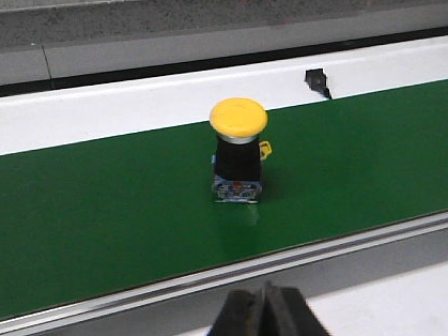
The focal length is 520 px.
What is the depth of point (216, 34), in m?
0.594
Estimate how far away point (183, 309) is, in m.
0.403
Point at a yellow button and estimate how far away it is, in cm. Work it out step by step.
Pixel: (234, 117)
Opposite edges: (210, 117), (266, 117)
Apparent size = 266 − 210 = 56 px
Real size ≈ 3.7 cm
Depth = focal length × real size / apparent size = 520 × 3.7 / 56 = 34.4 cm
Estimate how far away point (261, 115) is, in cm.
34.2
